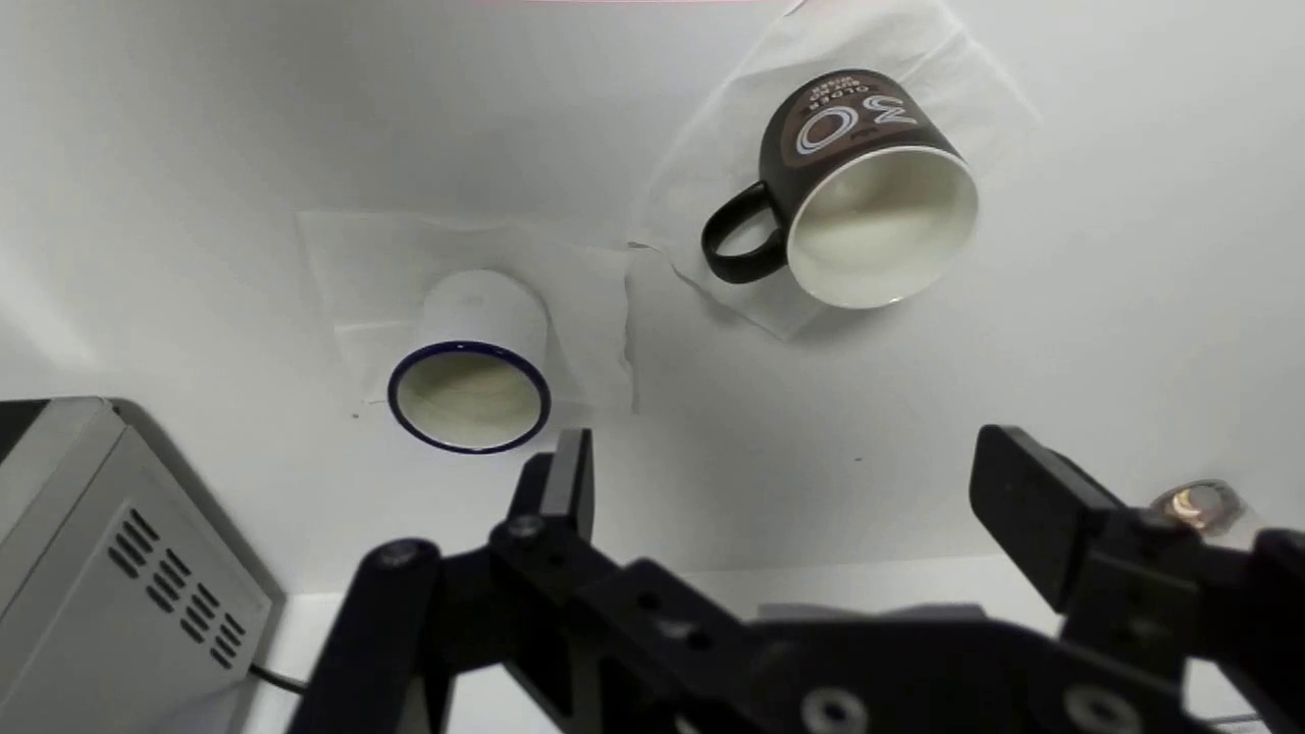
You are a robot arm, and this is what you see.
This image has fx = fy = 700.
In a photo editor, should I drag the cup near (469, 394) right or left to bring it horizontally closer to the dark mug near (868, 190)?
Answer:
right
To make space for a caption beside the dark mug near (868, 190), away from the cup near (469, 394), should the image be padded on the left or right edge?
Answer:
right
